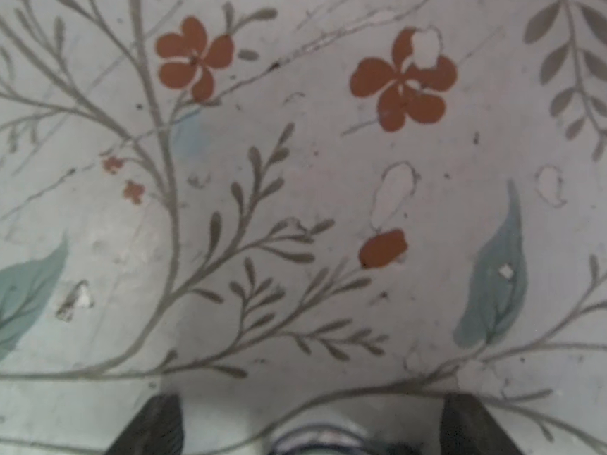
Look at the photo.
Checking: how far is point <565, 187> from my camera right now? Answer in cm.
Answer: It's 8.6 centimetres away.
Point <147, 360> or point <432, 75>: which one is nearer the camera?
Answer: Point <432, 75> is closest.
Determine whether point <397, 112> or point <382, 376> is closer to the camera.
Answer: Should be point <397, 112>.
